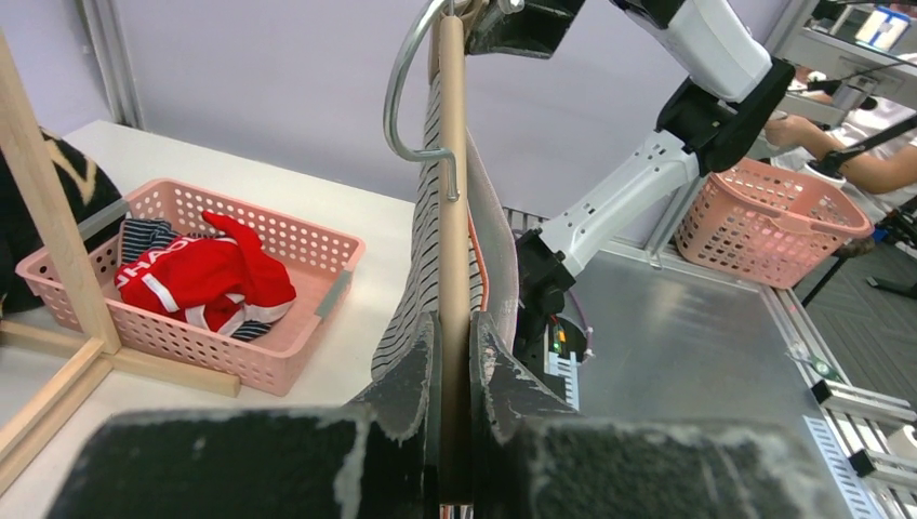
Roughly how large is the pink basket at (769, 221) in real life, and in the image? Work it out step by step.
Real size ≈ 25.1 cm
Edge pixels: (694, 202), (839, 245)
Size in pixels = √((839 - 694)² + (245 - 202)²) = 151 px
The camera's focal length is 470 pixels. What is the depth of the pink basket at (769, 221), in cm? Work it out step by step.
Distance from the camera = focal length × real size / size in pixels = 470 × 25.1 / 151 = 78.1 cm
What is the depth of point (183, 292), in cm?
47.2
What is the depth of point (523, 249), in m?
0.58
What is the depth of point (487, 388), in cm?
8.5
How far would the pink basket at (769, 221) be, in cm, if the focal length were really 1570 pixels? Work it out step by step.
Distance from the camera = focal length × real size / size in pixels = 1570 × 25.1 / 151 = 261.0 cm
